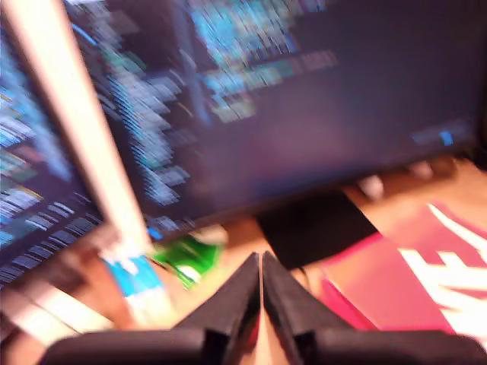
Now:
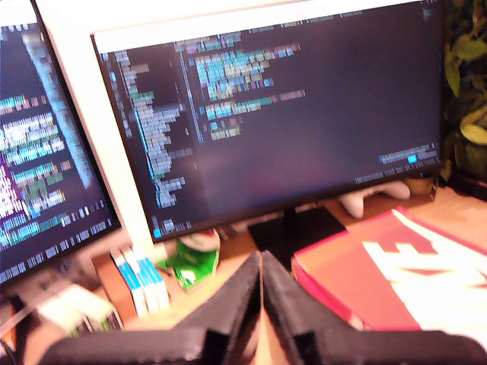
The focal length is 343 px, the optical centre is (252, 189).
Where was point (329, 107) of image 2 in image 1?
[364, 79]
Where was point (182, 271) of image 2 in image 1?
[183, 269]
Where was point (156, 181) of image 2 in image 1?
[152, 174]
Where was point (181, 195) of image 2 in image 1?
[183, 188]
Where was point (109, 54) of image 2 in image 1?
[83, 7]
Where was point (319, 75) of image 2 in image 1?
[355, 39]
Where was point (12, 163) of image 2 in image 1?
out of view
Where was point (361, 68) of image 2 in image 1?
[406, 29]
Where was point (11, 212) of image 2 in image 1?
out of view
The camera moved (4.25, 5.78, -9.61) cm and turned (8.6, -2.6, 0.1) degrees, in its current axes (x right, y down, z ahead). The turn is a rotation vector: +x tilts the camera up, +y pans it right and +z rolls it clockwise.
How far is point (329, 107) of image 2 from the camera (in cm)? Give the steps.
In image 1: (364, 79)
Lens distortion: small
Corrected for the turn = (364, 79) rotated by (-8.6, 2.6, -0.1) degrees = (377, 132)
Disparity in x = 377 - 329 = 48 px
Pixels from centre = 377 - 252 = 125 px
Depth = (focal length · move right - pixels from centre · move ahead) / disparity = (343 · 4.25 - 125 · (-9.61)) / 48 = (1457.75 - (-1201.25)) / 48 = 2659 / 48 = 55.4 cm
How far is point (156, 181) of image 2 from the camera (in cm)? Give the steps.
In image 1: (152, 174)
Lens distortion: small
Corrected for the turn = (152, 174) rotated by (-8.6, 2.6, -0.1) degrees = (168, 226)
Disparity in y = 226 - 181 = 45 px
Pixels from centre = 226 - 189 = 37 px
Depth = (focal length · move down - pixels from centre · move ahead) / disparity = (343 · 5.78 - 37 · (-9.61)) / 45 = (1982.54 - (-355.57)) / 45 = 2338.11 / 45 = 52.0 cm
